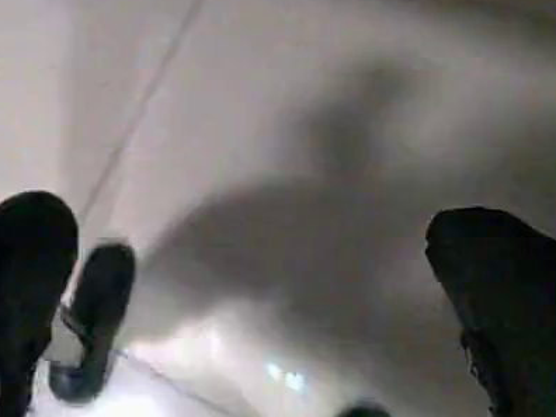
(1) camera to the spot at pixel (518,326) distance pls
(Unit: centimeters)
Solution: 7.8 cm.
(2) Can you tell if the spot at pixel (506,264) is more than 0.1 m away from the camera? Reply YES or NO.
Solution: NO.
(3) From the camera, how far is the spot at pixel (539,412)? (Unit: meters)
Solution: 0.075 m.
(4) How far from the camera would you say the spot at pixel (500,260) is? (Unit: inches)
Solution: 3.3 in.
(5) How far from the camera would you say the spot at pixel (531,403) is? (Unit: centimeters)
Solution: 7.7 cm.
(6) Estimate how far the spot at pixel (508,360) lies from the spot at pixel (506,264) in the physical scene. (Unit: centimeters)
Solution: 1.3 cm.
